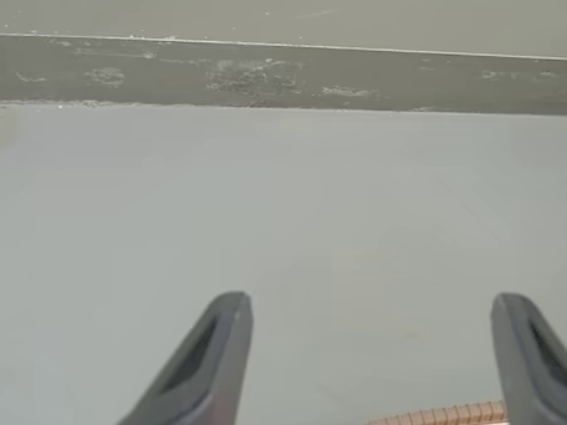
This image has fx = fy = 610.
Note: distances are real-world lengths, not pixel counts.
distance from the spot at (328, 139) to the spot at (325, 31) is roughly 9.9 cm
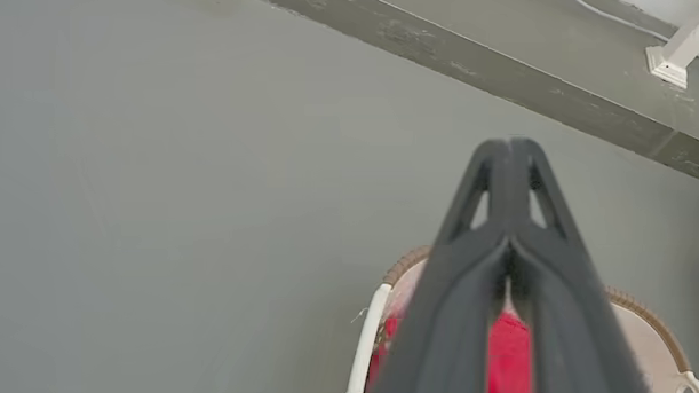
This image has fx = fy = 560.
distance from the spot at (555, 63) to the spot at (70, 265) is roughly 61.8 cm
